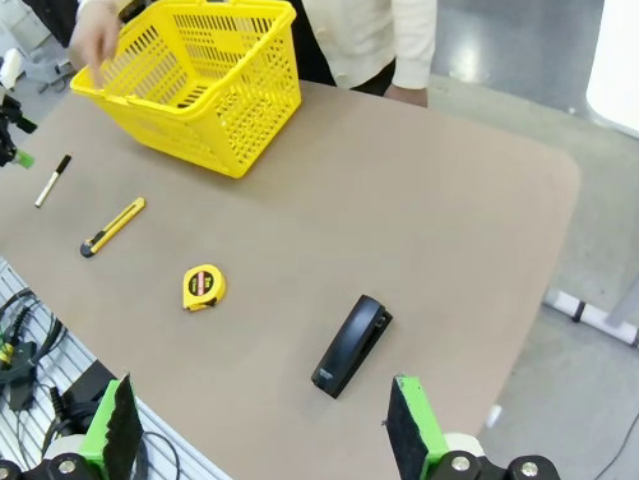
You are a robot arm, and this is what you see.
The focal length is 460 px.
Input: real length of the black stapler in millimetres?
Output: 114 millimeters.
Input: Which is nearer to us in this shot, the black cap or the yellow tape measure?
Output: The yellow tape measure.
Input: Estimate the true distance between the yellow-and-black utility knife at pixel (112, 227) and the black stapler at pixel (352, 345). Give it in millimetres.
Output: 476 millimeters.
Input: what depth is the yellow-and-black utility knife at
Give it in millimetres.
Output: 775 millimeters.
